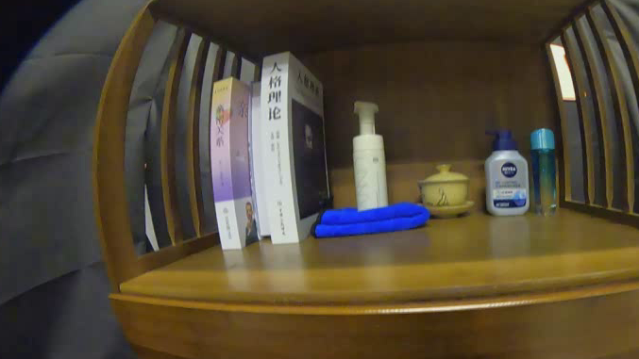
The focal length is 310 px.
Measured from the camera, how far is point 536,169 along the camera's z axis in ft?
1.171

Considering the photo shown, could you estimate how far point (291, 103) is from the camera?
14.58 inches

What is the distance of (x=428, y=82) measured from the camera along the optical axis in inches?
19.29

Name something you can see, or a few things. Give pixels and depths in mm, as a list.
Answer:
- slim teal bottle [544,171]: 347 mm
- white pump bottle [369,157]: 409 mm
- folded blue cloth [373,218]: 348 mm
- lidded yellow cup [445,187]: 385 mm
- table [466,263]: 188 mm
- grey pump bottle [507,175]: 360 mm

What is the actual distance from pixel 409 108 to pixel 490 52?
0.657ft

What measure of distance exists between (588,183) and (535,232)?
18.1 cm

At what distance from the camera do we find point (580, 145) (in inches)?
13.86

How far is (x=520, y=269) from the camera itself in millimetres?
156

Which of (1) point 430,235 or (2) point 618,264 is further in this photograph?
(1) point 430,235

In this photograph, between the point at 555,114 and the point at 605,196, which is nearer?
the point at 605,196

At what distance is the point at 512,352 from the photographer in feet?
0.398

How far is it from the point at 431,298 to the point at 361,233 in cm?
19.3

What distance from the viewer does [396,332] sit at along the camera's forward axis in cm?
14.5

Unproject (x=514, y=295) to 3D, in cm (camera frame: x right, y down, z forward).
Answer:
(10.4, 7.0, 13.1)

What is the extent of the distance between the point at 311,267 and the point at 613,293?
0.708ft

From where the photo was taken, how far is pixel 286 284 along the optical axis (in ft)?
0.654

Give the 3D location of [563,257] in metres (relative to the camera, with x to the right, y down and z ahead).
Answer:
(0.171, 0.057, 0.163)
